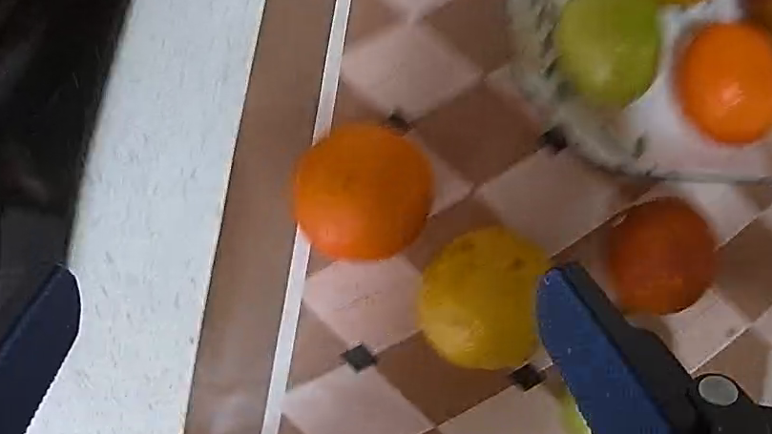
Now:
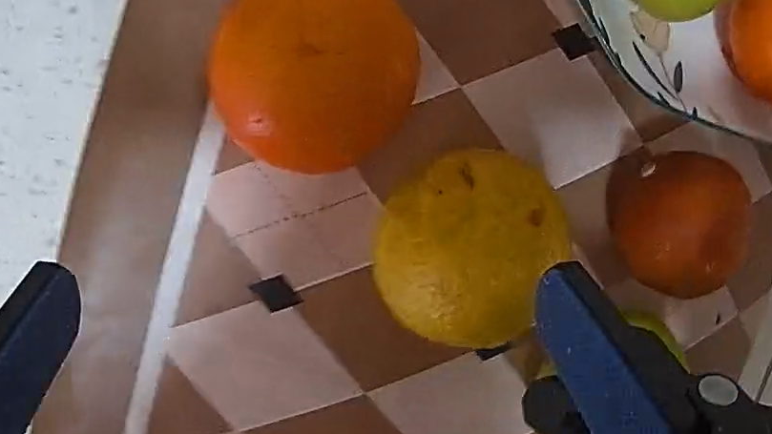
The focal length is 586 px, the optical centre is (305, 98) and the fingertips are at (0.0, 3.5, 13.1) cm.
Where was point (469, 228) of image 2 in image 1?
[471, 275]
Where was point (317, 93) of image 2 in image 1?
[361, 203]
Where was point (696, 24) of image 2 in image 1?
[644, 101]
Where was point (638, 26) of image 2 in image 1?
[604, 114]
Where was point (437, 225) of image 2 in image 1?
[449, 276]
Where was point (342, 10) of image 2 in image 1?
[374, 150]
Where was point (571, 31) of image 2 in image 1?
[551, 134]
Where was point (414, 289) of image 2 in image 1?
[444, 328]
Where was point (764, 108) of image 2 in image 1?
[724, 149]
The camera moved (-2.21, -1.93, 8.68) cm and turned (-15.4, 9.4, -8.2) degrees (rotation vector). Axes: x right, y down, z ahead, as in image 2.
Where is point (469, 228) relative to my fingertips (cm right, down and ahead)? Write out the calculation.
In image 1: (471, 275)
Lens distortion: small
With the camera's turn undone = (471, 275) rotated by (15.4, -9.4, 8.2) degrees = (352, 123)
Shift in x = 352 − 469 = -117 px
Pixels from centre = 352 − 305 = 47 px
Depth = (focal length × move right − pixels from centre × move ahead) ÷ shift = (586 × (-2.21) − 47 × 8.68) ÷ (-117) = (-1295.06 − 407.96) ÷ (-117) = -1703.02 ÷ (-117) = 14.6 cm
Right of the camera ≈ 4.3 cm
Down from the camera ≈ 3.4 cm
From the fingertips = (right, down, depth) − fingertips = (4.3, 3.4, 14.6) − (0.0, 3.5, 13.1) = (4.3, -0.1, 1.5) cm
Would closing now pinch that exact spot? maybe
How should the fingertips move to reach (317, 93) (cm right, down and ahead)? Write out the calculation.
In image 1: (361, 203)
Lens distortion: small
With the camera's turn undone = (361, 203) rotated by (15.4, -9.4, 8.2) degrees = (260, 44)
Shift in x = 260 − 317 = -57 px
Pixels from centre = 260 − 305 = -45 px
Depth = (focal length × move right − pixels from centre × move ahead) ÷ shift = (586 × (-2.21) − (-45) × 8.68) ÷ (-57) = (-1295.06 − (-390.6)) ÷ (-57) = -904.46 ÷ (-57) = 15.9 cm
Right of the camera = (x − centre x) × depth ÷ focal length = (317 − 305) × 15.9 ÷ 586 = 0.3 cm
Down from the camera = (y − centre y) × depth ÷ focal length = (93 − 98) × 15.9 ÷ 586 = -0.1 cm
From the fingertips = (right, down, depth) − fingertips = (0.3, -0.1, 15.9) − (0.0, 3.5, 13.1) = (0.3, -3.6, 2.8) cm
Would closing now pinch that exact spot? no
